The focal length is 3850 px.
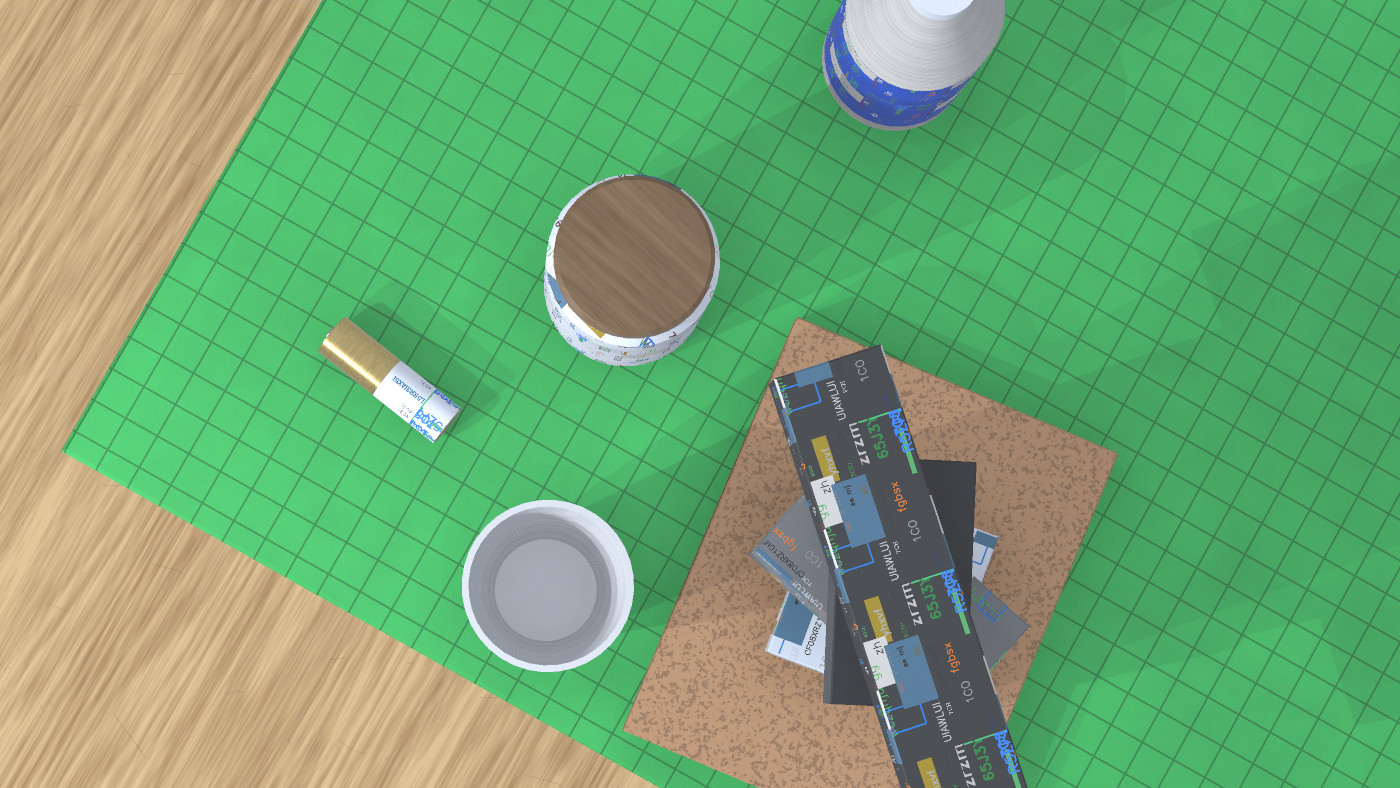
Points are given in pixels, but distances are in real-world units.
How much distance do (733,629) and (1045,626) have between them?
14.7 centimetres

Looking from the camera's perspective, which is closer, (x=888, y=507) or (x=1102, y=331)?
(x=888, y=507)

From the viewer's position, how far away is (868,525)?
1.657m

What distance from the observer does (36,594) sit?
243.4cm

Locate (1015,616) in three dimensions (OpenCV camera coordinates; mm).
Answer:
(142, 100, 1735)

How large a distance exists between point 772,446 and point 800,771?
0.153 metres

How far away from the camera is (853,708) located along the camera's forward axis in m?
1.802

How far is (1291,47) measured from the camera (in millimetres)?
1857

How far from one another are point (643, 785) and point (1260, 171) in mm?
755

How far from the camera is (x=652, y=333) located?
169.7 centimetres

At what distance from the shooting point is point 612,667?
1.819 m

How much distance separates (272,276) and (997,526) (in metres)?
0.363

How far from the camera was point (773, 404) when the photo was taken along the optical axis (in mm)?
1811

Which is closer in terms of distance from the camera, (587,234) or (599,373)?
(587,234)

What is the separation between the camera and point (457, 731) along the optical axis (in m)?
2.441

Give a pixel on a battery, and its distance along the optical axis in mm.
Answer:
(389, 379), 1803 mm

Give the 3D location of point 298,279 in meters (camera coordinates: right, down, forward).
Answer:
(-0.190, -0.054, 1.825)

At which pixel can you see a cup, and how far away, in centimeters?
[547,585], 181.7 centimeters
